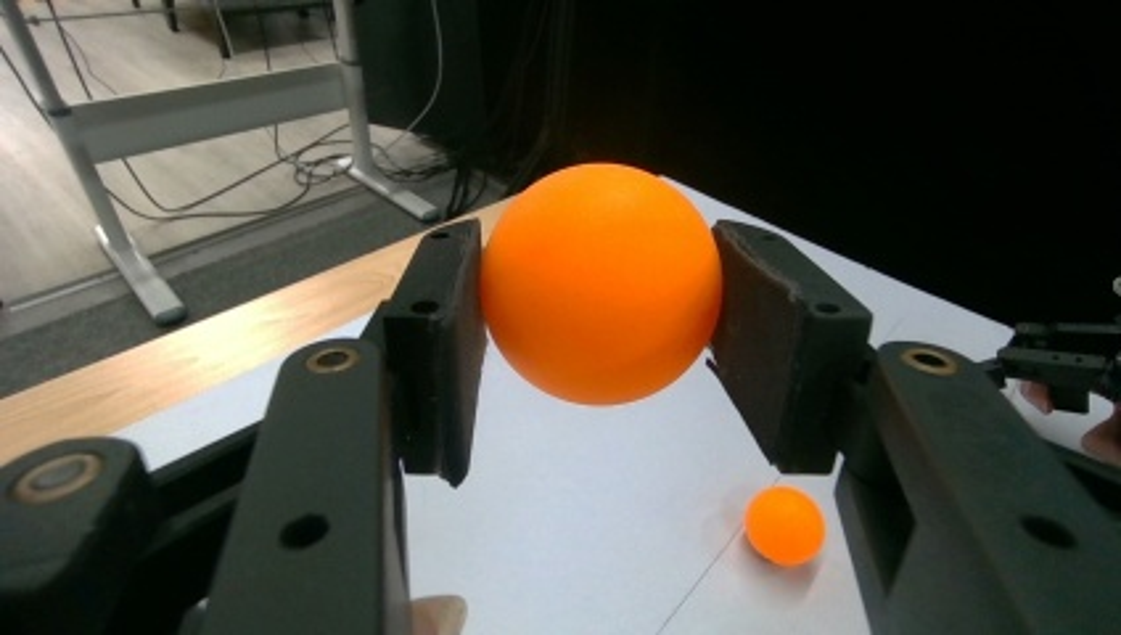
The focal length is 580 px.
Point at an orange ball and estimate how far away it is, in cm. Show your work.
Pixel: (783, 522)
Opposite edges: (744, 526), (823, 526)
Apparent size = 823 - 744 = 79 px
True size ≈ 3.9 cm
Depth = focal length · true size / apparent size = 580 · 3.9 / 79 = 28.6 cm
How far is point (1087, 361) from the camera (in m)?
0.329
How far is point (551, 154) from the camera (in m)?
1.674
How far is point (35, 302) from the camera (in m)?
1.421
